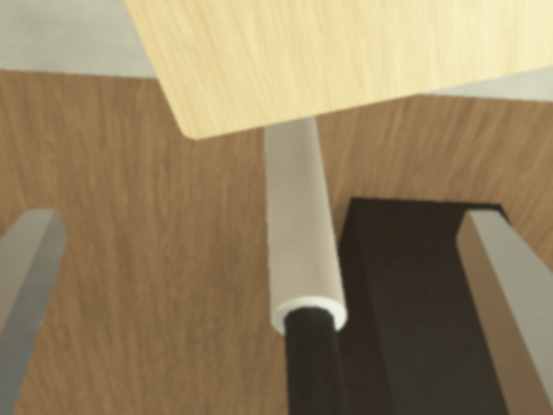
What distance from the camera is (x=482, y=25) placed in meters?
0.419

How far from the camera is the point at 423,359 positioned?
120.7cm

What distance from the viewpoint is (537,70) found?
45.3 cm

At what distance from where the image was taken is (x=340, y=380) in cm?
60.6

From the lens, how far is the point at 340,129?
4.430 ft

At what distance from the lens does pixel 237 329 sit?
6.537 ft

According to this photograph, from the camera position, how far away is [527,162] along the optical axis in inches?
57.42
